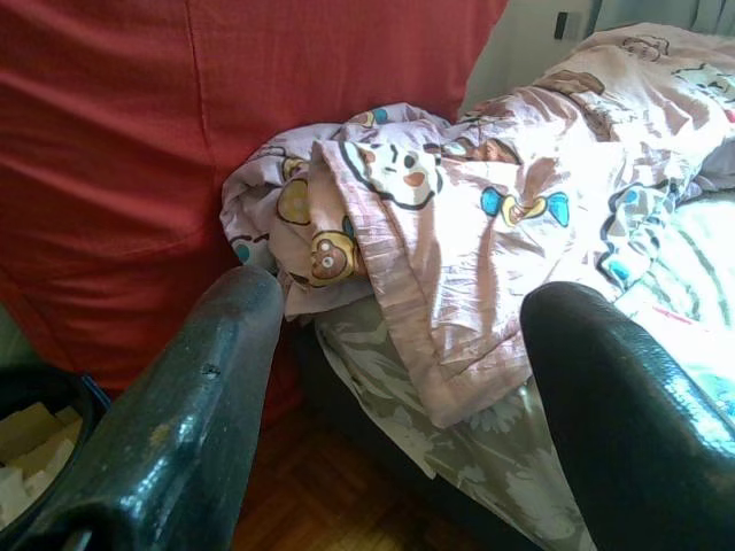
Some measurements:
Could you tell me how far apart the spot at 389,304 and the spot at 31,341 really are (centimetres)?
52.4 cm
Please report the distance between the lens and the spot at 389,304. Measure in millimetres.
567 mm
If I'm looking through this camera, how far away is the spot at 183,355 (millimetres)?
66 mm
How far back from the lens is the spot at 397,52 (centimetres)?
78.0 cm
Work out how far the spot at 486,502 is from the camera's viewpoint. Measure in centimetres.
59.2 cm
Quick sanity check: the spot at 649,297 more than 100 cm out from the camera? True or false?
false
